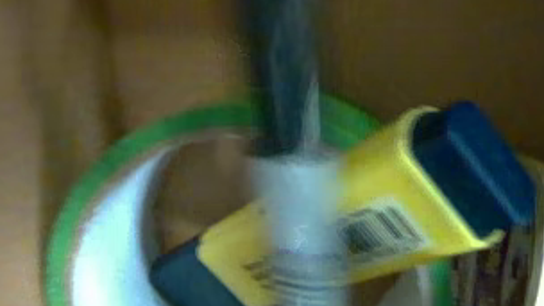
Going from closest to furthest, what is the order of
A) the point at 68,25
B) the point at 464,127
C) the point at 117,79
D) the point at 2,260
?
the point at 464,127
the point at 2,260
the point at 68,25
the point at 117,79

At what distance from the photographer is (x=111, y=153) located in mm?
128

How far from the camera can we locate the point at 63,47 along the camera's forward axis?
15.4cm

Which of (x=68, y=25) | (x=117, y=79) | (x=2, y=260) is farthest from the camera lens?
(x=117, y=79)

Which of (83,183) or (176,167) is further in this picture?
(176,167)

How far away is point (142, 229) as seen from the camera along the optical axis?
17.0cm

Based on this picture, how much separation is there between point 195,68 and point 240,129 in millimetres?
57

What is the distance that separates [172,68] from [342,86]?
49 millimetres

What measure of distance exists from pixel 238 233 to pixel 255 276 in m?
0.012

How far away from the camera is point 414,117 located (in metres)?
0.094

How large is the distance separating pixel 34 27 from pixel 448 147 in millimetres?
101

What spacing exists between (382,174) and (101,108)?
0.325ft

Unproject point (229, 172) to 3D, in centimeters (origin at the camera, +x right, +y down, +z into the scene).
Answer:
(-1.2, 0.6, 17.6)

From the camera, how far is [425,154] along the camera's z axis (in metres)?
0.090

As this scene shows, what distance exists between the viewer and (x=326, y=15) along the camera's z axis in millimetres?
162

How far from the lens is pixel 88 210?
0.431 feet

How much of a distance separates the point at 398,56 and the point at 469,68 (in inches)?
0.80

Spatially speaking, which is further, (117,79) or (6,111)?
(117,79)

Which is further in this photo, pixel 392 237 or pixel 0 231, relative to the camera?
pixel 0 231

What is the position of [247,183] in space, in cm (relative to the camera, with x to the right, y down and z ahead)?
(-0.6, 0.9, 17.6)

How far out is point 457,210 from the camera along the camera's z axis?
0.298ft

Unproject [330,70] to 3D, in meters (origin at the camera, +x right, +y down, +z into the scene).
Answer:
(0.017, -0.023, 0.165)

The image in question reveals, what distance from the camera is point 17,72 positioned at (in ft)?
0.448
